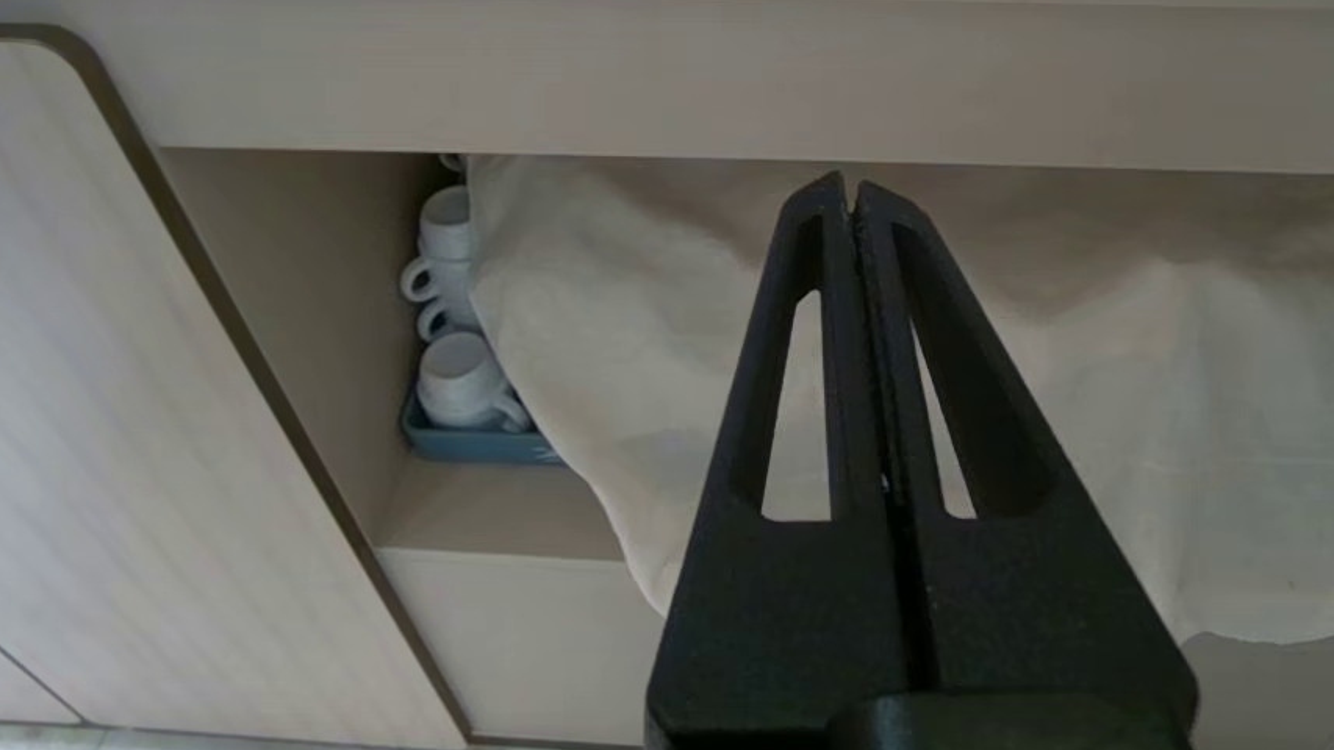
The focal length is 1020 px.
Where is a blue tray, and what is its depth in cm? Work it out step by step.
Location: (515, 449)
Endpoints: (401, 418), (539, 465)
Apparent size = √((539 − 401)² + (465 − 418)²) = 146 px
True size ≈ 12.1 cm
Distance = focal length × true size / apparent size = 1020 × 12.1 / 146 = 84.5 cm
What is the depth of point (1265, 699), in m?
0.869
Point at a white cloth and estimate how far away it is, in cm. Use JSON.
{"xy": [1209, 303], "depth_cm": 69.6}
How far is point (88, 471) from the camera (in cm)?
73.7
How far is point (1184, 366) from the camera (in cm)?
70.5
